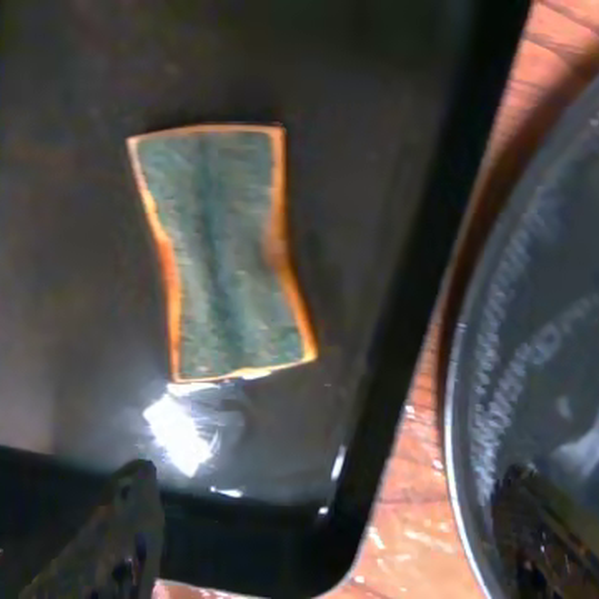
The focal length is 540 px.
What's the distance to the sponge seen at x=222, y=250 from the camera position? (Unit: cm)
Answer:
19.0 centimetres.
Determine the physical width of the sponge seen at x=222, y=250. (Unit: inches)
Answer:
1.8 inches.
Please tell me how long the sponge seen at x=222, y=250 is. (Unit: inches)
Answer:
3.5 inches.
